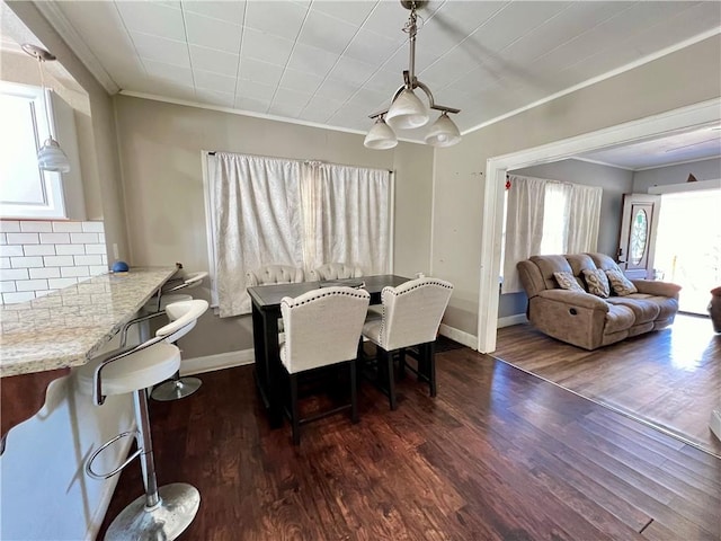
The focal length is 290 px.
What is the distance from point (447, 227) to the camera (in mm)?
3658

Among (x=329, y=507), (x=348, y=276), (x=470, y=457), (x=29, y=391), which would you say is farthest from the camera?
(x=348, y=276)

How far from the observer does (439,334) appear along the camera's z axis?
12.9 ft

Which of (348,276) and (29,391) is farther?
(348,276)

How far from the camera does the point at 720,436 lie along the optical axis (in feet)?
6.26

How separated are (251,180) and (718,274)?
8146 mm

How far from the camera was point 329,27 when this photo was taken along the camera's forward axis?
168cm

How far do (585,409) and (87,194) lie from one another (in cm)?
397

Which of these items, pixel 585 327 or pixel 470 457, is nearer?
pixel 470 457

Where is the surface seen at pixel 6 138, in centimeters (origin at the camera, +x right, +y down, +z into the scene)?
(-186, -70, 155)

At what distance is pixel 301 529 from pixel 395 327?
1231mm

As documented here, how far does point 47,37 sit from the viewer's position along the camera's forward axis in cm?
158

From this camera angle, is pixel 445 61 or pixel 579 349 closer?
pixel 445 61

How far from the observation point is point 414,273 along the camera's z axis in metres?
4.00

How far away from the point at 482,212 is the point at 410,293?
1664 mm

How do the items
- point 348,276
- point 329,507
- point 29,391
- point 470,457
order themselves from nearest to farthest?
1. point 29,391
2. point 329,507
3. point 470,457
4. point 348,276

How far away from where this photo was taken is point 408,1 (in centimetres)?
146

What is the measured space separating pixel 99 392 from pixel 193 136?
8.07 feet

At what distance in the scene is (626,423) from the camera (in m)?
2.12

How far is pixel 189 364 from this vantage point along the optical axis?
2879 mm

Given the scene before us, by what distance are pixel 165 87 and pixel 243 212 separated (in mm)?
1152

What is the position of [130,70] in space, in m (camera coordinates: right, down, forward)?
(-1.68, -1.46, 2.15)

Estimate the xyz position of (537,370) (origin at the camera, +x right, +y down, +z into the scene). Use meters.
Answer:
(1.77, 1.00, 2.94)
